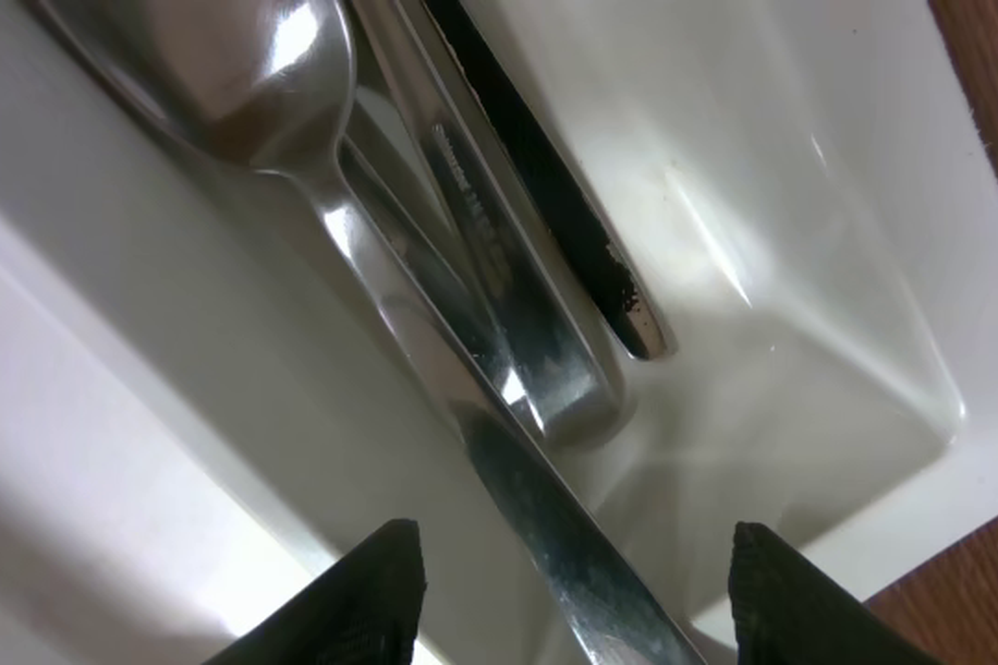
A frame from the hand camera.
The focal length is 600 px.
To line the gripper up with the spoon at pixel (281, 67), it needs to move 2in to the left.
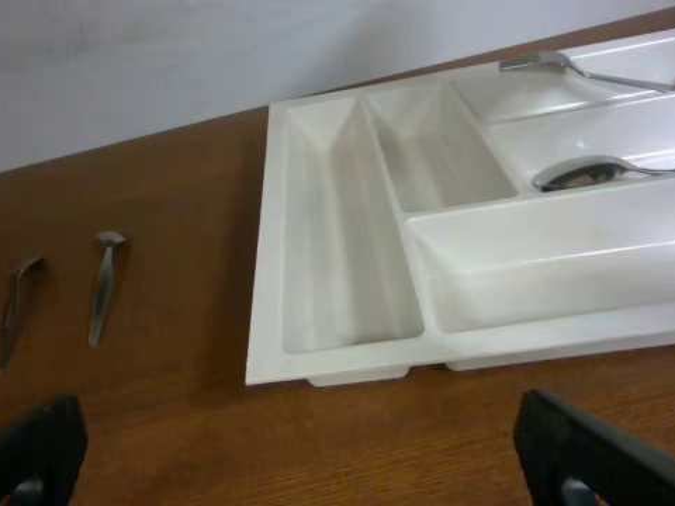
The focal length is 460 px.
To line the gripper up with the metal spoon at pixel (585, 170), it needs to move 9in to the right.
